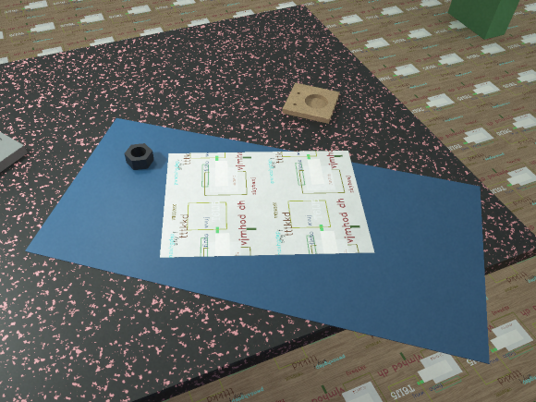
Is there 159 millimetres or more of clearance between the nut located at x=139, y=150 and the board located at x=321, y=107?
yes

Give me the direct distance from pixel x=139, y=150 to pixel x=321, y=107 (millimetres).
roughly 336 millimetres

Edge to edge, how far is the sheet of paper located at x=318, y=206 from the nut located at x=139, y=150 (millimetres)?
roughly 23 millimetres

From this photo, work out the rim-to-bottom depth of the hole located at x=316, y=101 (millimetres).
roughly 8 millimetres

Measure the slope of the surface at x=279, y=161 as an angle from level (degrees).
roughly 0 degrees

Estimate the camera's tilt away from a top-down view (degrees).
roughly 42 degrees

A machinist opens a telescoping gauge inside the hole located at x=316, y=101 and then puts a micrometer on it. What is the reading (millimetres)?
roughly 42 millimetres

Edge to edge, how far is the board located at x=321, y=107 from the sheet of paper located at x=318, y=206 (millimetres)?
roughly 71 millimetres

